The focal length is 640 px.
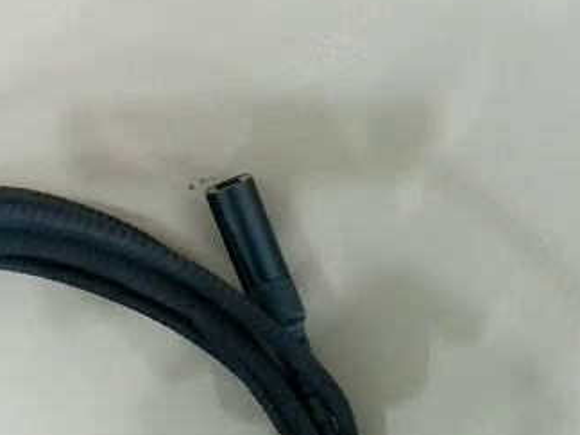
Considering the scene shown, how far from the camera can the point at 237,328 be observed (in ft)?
0.445

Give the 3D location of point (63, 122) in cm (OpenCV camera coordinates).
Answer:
(-5.0, -2.2, 13.6)

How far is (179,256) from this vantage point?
134 millimetres

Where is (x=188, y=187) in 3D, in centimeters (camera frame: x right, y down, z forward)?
(-2.2, -0.7, 13.9)

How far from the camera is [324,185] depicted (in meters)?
0.139

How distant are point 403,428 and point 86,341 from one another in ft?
0.261

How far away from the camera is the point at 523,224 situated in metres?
0.140

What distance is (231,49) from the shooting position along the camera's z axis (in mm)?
134

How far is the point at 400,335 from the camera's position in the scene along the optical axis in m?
0.145

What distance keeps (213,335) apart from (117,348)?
2.7 cm

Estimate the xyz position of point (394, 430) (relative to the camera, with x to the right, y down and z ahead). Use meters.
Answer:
(0.025, 0.052, 0.150)

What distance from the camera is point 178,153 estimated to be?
5.41 inches

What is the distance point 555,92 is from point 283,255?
71mm

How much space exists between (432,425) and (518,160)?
67 millimetres

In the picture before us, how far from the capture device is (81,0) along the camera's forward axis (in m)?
0.131

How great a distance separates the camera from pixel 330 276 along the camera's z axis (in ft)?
0.467

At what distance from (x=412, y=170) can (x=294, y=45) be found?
0.121 ft

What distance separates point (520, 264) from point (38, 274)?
109 mm
